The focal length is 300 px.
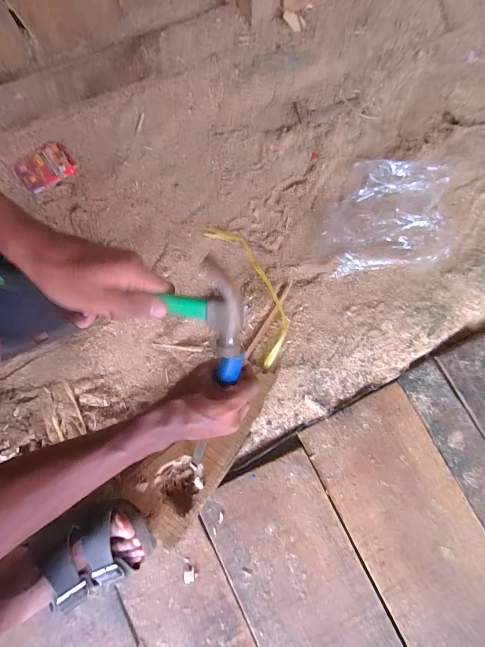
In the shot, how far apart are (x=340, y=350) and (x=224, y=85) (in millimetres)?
563

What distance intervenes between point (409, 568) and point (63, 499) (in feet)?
1.60

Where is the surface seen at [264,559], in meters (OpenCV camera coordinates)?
(0.033, 0.354, 0.447)

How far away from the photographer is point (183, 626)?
1.428 feet

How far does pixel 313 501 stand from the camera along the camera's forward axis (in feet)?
1.49

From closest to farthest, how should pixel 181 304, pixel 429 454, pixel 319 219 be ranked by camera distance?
pixel 181 304, pixel 429 454, pixel 319 219

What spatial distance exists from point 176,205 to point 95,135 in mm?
204

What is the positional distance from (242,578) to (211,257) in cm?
51.3

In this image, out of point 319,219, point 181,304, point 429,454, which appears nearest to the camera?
point 181,304

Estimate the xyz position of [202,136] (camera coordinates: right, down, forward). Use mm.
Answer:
(-79, -370, 592)

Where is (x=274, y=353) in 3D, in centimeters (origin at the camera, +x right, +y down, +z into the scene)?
(5.5, 5.1, 50.5)

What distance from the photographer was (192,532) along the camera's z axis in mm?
455

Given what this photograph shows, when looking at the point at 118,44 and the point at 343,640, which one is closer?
the point at 343,640

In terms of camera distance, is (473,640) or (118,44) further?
(118,44)

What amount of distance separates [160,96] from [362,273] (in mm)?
514

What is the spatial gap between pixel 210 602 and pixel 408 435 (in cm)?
39.0

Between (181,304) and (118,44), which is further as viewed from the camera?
(118,44)

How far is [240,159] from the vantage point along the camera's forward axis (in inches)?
23.11

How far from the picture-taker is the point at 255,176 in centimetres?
58.3

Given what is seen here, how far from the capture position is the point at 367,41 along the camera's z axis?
23.73 inches

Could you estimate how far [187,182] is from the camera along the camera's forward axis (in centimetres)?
57.6

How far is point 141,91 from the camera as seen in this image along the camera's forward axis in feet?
1.89

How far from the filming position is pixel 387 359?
495 millimetres
